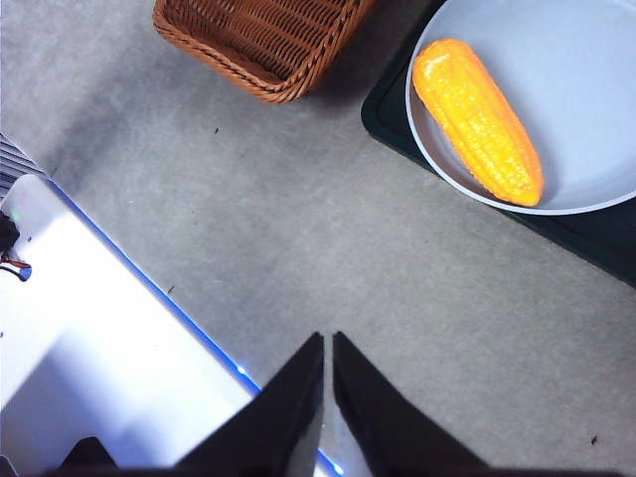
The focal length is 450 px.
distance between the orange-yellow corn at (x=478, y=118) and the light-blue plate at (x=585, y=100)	8 cm
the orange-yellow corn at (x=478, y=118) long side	13 cm
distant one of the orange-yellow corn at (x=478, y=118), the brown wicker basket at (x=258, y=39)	the brown wicker basket
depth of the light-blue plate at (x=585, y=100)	31 cm
